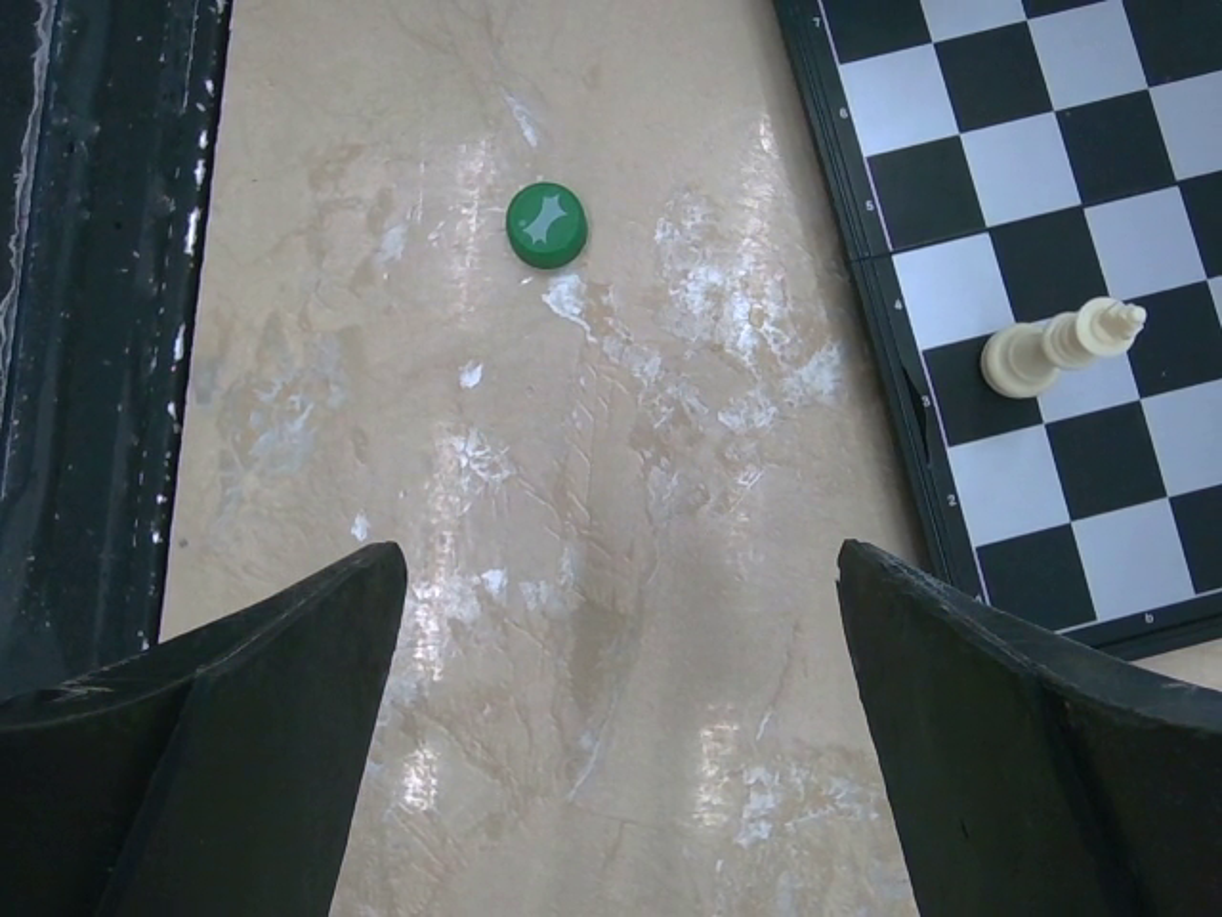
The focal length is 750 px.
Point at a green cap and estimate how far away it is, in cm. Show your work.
Pixel: (545, 220)
Edges: (547, 184), (547, 268)
Size in pixels = 268 − 184 = 84 px
True size ≈ 3.0 cm
Depth = focal length × true size ÷ size in pixels = 750 × 3.0 ÷ 84 = 26.8 cm
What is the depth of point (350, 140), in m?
0.29
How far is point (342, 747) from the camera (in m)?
0.12
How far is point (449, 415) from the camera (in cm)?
28.2
